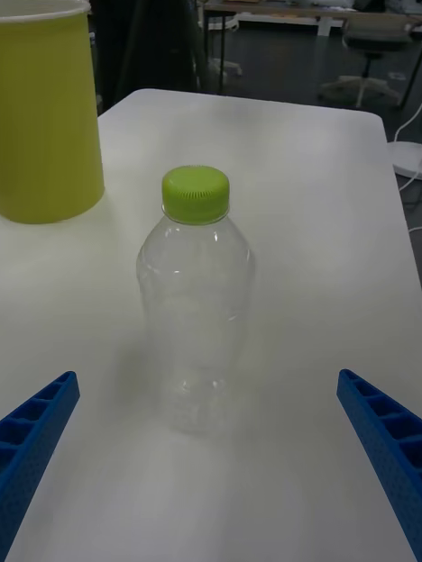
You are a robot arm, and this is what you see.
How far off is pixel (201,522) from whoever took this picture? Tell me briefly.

Approximately 239 mm.

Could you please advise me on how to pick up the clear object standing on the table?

Grip it gently around the middle so that the thin plastic isn't crushed.

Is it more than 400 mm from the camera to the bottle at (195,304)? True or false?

False

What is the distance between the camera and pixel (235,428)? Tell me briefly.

Looks like 285 mm.

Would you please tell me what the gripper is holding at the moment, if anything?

Nothing

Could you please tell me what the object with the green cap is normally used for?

Holding drinks

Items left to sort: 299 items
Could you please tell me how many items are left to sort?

There are 299 items left to sort.

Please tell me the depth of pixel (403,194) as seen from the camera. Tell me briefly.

Depth: 1990 mm.

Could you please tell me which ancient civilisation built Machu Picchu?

The Inca

